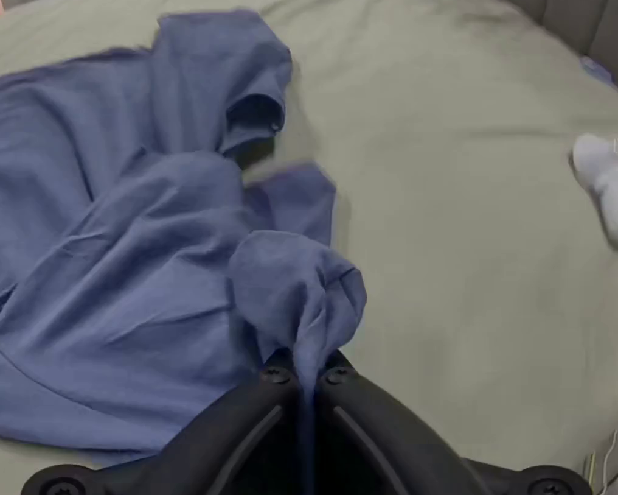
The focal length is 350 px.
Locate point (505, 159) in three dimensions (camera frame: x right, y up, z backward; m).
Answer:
(0.180, 0.077, -0.276)

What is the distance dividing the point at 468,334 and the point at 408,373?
0.045 m

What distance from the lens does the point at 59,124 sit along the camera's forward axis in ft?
0.828

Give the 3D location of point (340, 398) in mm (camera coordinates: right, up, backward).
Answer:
(8, -38, -83)

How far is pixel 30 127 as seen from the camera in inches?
9.76

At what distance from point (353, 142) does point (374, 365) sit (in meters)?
0.177

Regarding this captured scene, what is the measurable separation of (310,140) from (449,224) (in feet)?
0.418

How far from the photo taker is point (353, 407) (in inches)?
3.14

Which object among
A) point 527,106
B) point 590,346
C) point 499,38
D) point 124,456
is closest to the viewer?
point 124,456

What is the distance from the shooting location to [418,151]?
10.67 inches

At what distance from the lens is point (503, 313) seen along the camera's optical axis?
7.58 inches

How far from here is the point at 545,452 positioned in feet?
0.472

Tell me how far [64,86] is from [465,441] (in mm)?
452

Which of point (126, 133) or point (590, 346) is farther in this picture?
point (126, 133)

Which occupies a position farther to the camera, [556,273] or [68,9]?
[68,9]

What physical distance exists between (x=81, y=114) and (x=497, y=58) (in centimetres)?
53.8

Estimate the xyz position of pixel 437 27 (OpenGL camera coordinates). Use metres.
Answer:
(0.212, 0.353, -0.462)

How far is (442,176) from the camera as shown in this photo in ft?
0.842

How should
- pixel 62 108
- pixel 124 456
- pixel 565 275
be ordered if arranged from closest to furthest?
pixel 124 456, pixel 565 275, pixel 62 108

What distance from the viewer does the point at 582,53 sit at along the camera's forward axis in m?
0.491

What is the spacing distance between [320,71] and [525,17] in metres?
0.640

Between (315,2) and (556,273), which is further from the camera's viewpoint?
(315,2)

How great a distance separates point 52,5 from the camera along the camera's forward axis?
0.557 m
